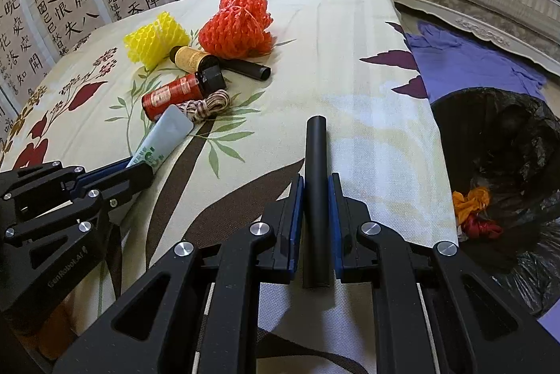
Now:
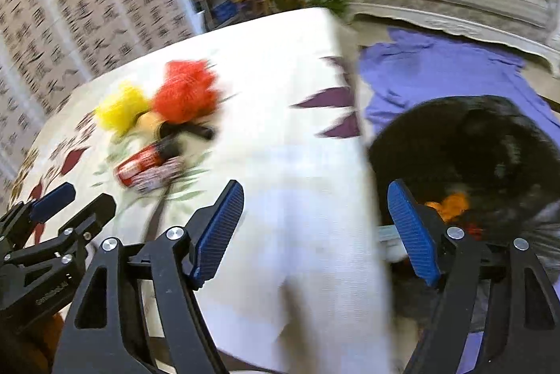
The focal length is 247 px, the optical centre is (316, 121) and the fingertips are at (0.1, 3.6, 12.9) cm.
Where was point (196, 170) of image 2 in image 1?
[243, 109]
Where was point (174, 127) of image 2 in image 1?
[219, 63]
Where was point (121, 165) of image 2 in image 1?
[147, 95]
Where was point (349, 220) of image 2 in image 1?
[427, 177]
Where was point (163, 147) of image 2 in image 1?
[205, 78]
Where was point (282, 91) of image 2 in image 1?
[346, 44]
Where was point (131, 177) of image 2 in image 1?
[159, 107]
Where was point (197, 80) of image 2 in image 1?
[254, 17]
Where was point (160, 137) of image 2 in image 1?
[199, 70]
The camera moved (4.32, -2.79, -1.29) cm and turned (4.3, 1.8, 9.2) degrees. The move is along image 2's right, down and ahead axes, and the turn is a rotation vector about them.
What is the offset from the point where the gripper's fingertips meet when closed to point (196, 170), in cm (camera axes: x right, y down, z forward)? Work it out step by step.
In image 1: (243, 109)
Lens distortion: too large to triangulate
Estimated depth ~ 18.6 cm
Right of the camera ~ -10.1 cm
Down from the camera ~ 4.1 cm
Offset = (right, down, depth) - fingertips = (-10.1, 4.1, 18.6) - (0.1, 3.6, 12.9) = (-10.2, 0.5, 5.7) cm
Would closing now pinch that exact spot? no
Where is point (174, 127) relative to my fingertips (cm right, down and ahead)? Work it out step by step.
In image 1: (219, 63)
Lens distortion: too large to triangulate
Estimated depth ~ 21.4 cm
Right of the camera ~ -14.0 cm
Down from the camera ~ 0.6 cm
Offset = (right, down, depth) - fingertips = (-14.0, 0.6, 21.4) - (0.1, 3.6, 12.9) = (-14.1, -3.0, 8.5) cm
Would closing now pinch that exact spot? no
